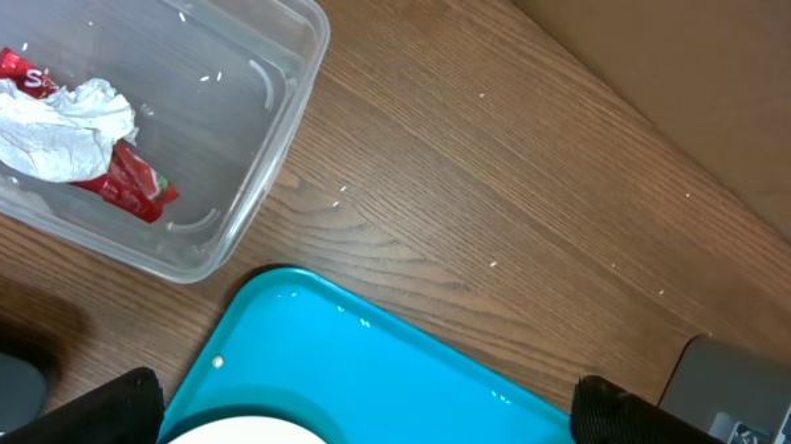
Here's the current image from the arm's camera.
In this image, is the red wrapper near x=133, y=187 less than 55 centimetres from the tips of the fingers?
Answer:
yes
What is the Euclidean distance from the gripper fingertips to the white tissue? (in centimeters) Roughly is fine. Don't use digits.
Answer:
twenty-eight centimetres
